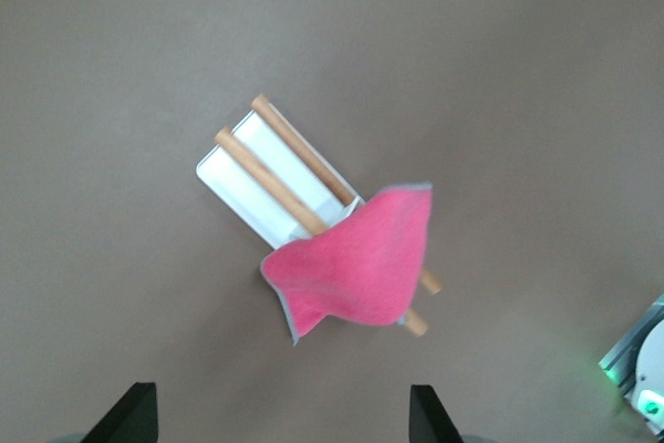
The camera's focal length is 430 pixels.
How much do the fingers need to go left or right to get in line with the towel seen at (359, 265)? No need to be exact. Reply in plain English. 46 mm to the right, approximately.
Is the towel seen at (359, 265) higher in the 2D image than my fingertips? Yes.
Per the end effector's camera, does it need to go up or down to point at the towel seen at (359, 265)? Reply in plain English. The gripper should go up.
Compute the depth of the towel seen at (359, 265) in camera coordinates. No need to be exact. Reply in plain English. Somewhere near 335 mm.
